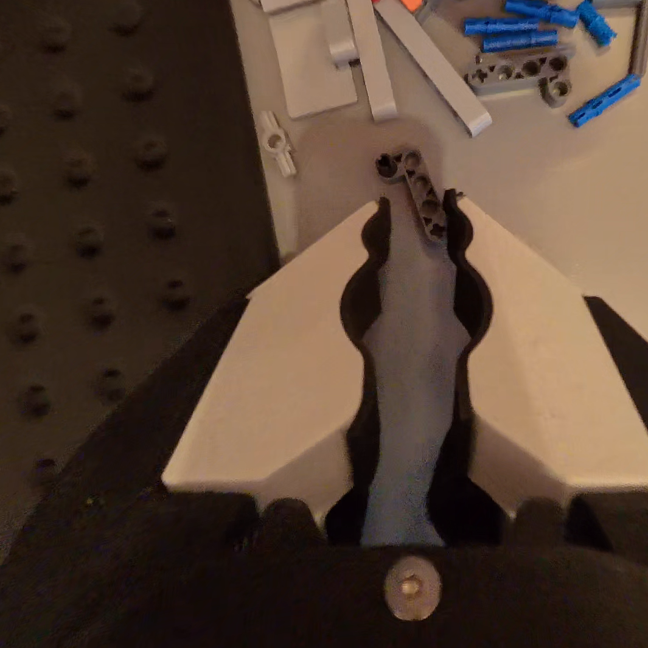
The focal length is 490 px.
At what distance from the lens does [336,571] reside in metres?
0.056

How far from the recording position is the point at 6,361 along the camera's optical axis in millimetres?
171

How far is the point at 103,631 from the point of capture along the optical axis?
56 millimetres

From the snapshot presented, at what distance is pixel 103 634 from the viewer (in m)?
0.056

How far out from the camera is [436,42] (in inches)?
5.76

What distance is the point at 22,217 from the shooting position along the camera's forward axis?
0.167 meters

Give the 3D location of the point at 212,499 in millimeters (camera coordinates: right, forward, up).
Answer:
(-12, 69, -21)

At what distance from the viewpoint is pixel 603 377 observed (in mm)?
72

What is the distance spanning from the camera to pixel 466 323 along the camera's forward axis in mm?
108

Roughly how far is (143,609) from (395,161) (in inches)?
5.10

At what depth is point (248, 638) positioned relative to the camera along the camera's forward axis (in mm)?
53

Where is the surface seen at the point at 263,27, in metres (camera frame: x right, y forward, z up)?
(-0.019, 0.162, 0.103)

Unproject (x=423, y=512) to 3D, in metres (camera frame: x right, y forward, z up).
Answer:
(0.035, 0.161, -0.057)
